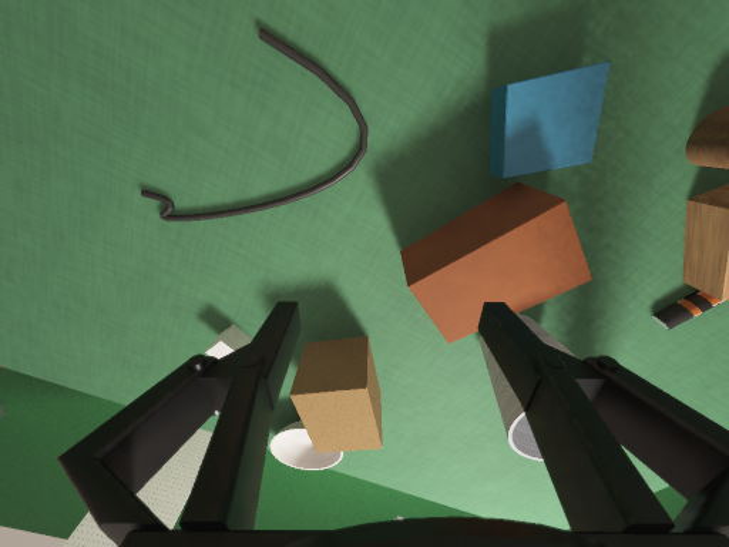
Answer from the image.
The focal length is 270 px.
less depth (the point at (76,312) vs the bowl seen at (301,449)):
point at (76,312)
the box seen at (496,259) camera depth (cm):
18.6
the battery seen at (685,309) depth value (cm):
25.9
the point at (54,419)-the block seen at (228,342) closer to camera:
block seen at (228,342)
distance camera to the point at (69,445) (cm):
178.9
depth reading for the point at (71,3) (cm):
17.7
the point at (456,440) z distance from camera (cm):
40.0
